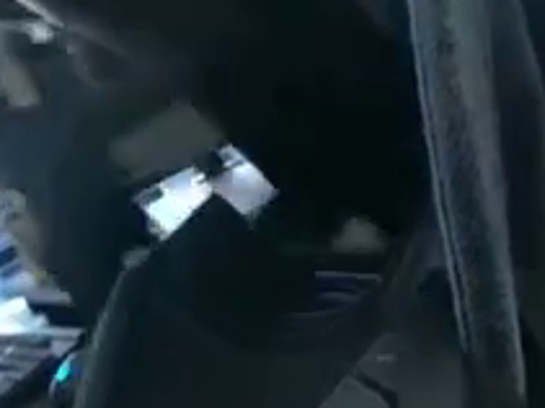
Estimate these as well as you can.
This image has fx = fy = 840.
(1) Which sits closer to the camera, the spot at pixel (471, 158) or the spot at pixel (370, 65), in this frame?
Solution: The spot at pixel (471, 158)
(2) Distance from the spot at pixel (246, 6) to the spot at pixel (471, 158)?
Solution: 5.9 inches
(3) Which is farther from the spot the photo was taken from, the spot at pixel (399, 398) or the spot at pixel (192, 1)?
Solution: The spot at pixel (192, 1)
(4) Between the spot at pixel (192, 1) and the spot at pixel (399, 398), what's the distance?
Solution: 6.9 inches
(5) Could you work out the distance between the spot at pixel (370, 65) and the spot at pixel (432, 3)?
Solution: 5.0 inches
